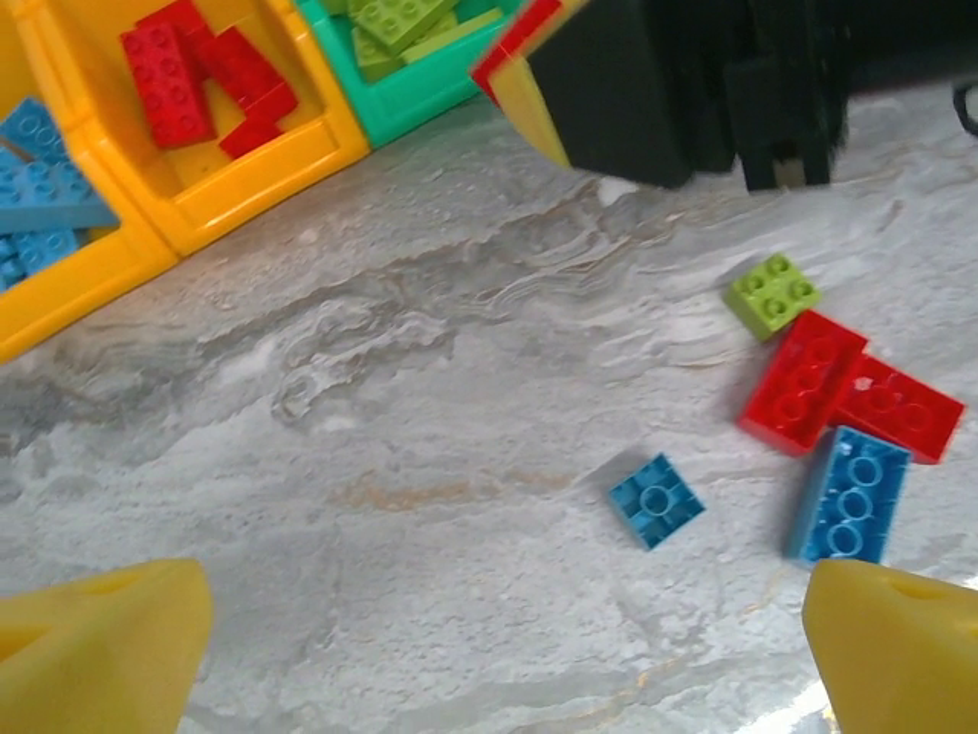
**Question:** does the long blue lego seen at [851, 493] fall within 500 mm of gripper tips
**Answer:** yes

**Question:** How far should you strafe to line up with the small blue lego seen at [657, 500]? Use millimetres.
**Answer:** 70 mm right

**Question:** The lime lego seen at [772, 292], left or right of the fingertips, and how much? Use millimetres.
**Answer:** 133 mm right

